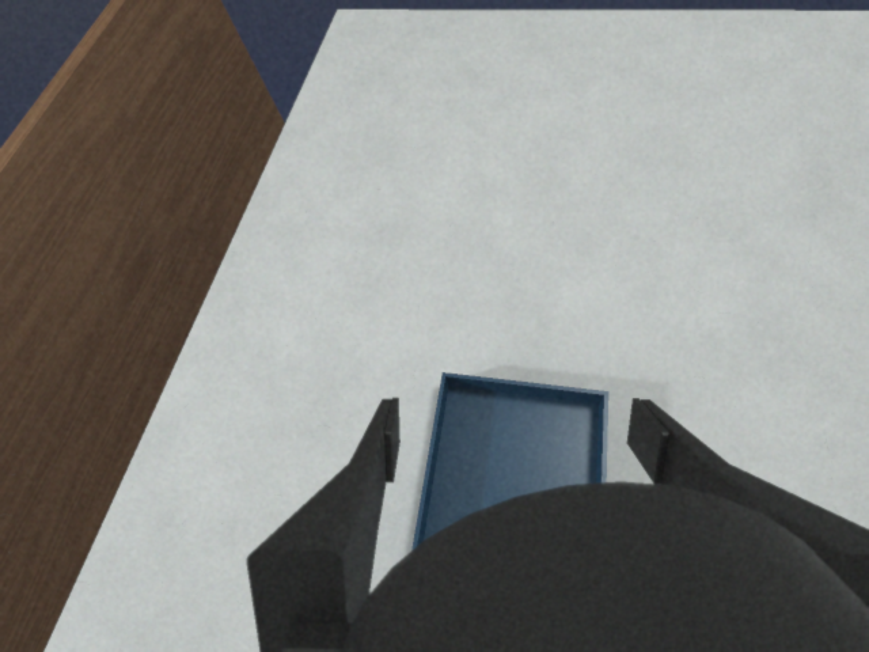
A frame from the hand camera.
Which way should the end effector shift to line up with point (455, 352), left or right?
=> Left.
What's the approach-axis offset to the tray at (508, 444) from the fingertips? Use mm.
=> 192 millimeters.
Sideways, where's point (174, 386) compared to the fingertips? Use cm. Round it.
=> 27 centimeters left.
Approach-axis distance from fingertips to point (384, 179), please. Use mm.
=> 399 millimeters.
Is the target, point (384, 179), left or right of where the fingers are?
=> Left.
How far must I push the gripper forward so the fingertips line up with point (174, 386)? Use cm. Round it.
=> 26 centimeters.
